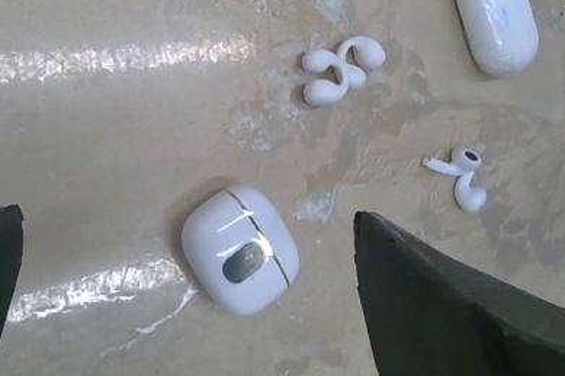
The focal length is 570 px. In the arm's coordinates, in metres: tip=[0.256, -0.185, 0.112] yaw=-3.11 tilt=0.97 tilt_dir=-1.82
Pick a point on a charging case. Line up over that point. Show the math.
Charging case: at (241, 250)
Going straight down, the gripper lands at: (105, 200)
Gap right in the image ≈ 0.052 m
Gap up in the image ≈ -0.022 m
Image right, in the arm's axes = (cos(yaw), sin(yaw)) = (cos(-3.11), sin(-3.11)) = (-1.000, -0.032)
Image up, in the arm's axes = (-sin(yaw), cos(yaw)) = (0.032, -1.000)
Move = gap right × image right + gap up × image up = 0.052 × (-1.000, -0.032) + (-0.022) × (0.032, -1.000) = (-0.053, 0.020) m
Target = tip + move = (0.256, -0.185) + (-0.053, 0.020) = (0.203, -0.165) m
Length of the move = √((-0.053)² + 0.020²) = 0.057 m
Already lined up (within 0.02 m)? 0.057 ≥ 0.02, so no
